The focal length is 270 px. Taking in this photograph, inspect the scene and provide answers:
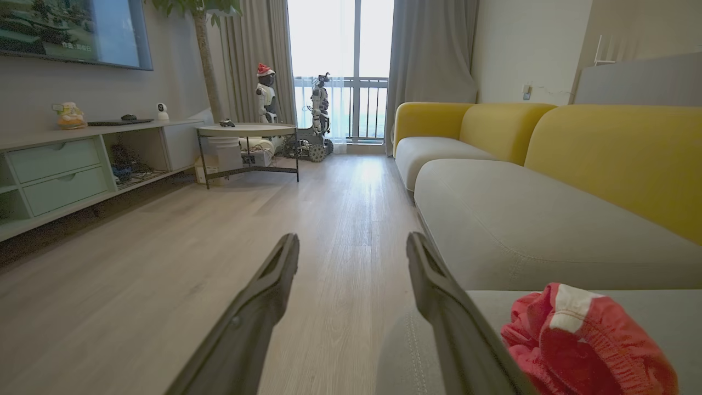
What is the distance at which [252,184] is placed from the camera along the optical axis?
2.350 metres

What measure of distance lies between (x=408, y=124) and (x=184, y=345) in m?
2.625

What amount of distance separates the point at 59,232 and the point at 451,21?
4.079 m

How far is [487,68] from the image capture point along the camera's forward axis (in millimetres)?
2938

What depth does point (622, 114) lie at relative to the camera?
99.5 cm

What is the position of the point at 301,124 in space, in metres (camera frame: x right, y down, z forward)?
(-0.667, -1.003, 3.749)

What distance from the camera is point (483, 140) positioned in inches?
82.88

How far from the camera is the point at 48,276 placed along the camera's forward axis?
108.1 cm

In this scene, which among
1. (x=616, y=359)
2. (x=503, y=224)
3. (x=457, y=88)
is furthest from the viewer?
(x=457, y=88)

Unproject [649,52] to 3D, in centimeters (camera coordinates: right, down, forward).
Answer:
(168.0, -81.0, 142.9)

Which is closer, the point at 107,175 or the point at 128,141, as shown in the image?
the point at 107,175

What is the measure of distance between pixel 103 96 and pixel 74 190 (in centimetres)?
89.2

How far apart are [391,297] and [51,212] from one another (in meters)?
1.637

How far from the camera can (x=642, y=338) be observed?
0.196m

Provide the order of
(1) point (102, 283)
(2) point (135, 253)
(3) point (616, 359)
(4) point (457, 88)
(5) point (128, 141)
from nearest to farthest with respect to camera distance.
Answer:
(3) point (616, 359), (1) point (102, 283), (2) point (135, 253), (5) point (128, 141), (4) point (457, 88)

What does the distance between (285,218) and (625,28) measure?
2309 millimetres

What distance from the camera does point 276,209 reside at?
179.6 cm

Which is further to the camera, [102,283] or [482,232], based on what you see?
[102,283]

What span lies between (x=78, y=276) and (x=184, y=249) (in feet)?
1.305

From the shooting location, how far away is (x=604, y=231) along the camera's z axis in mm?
673

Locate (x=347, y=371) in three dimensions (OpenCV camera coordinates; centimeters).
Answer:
(-0.6, 45.7, 70.6)

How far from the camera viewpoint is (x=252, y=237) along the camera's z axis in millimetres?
1420

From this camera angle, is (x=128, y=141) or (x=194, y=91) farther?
(x=194, y=91)
